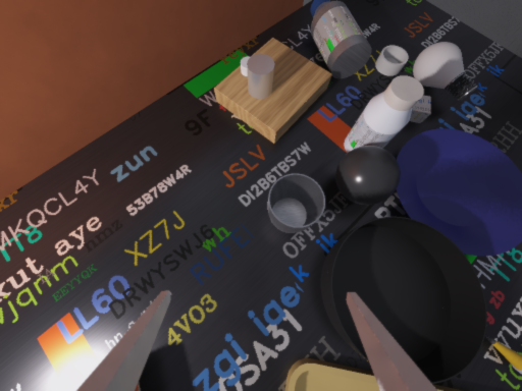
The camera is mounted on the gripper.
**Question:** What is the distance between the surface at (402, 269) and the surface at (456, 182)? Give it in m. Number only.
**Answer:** 0.136

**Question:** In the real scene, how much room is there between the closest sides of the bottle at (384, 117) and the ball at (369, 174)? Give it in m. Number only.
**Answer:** 0.005

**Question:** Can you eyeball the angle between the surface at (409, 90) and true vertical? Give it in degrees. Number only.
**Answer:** 90

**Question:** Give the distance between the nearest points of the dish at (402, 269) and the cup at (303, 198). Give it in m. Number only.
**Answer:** 0.032

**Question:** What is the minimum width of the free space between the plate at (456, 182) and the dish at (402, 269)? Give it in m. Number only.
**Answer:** 0.005

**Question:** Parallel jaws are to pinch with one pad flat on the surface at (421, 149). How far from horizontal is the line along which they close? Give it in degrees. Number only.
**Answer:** 69

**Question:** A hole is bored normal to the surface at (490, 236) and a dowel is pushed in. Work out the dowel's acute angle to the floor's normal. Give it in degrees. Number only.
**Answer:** 21

